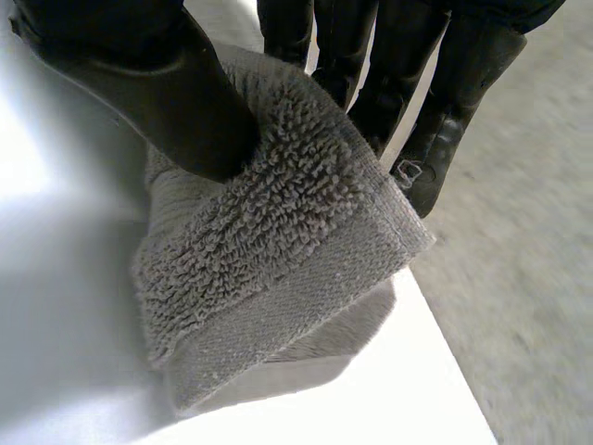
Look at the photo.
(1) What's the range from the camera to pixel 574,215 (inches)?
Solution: ~22.1 in
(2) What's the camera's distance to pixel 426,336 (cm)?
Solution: ~57.5 cm
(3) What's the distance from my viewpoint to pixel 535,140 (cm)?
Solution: ~59.4 cm
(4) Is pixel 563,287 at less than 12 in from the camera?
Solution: Nope
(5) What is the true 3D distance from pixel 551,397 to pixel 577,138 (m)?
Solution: ~0.406 m
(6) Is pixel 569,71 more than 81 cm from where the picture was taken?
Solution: Nope
